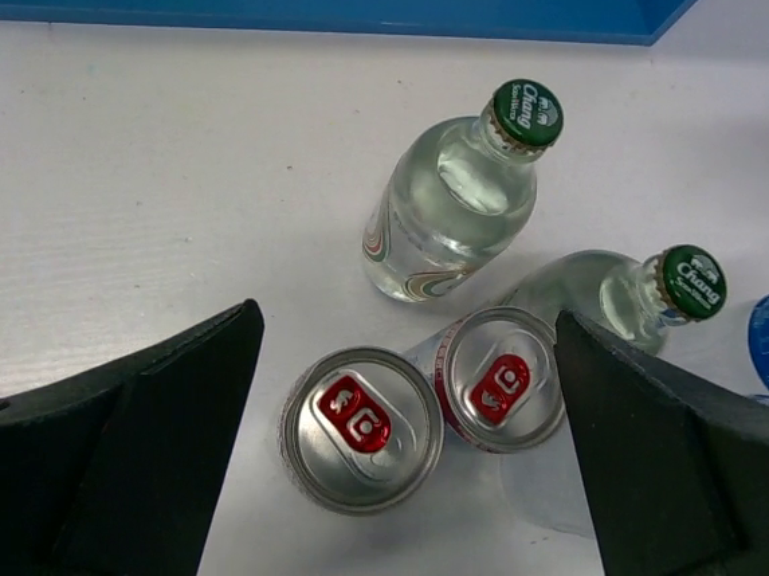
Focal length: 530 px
From the end effector fingertips to the green-capped bottle at (460, 192) it is 8.0 centimeters.
The Euclidean distance from the gripper fingertips to the can at (363, 422) is 4.0 centimeters.
